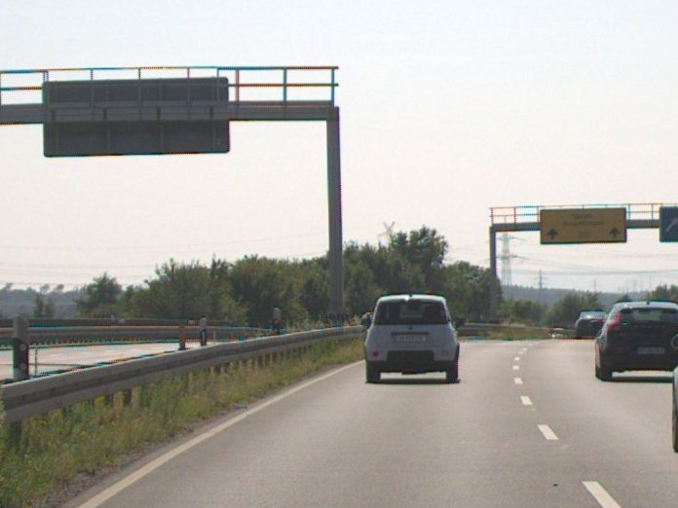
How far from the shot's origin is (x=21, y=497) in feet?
75.1

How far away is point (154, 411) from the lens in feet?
112

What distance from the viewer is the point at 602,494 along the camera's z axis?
2429 centimetres

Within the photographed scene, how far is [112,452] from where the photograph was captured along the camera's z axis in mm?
28254

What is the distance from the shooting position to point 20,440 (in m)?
23.9

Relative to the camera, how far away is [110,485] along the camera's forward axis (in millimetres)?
25560
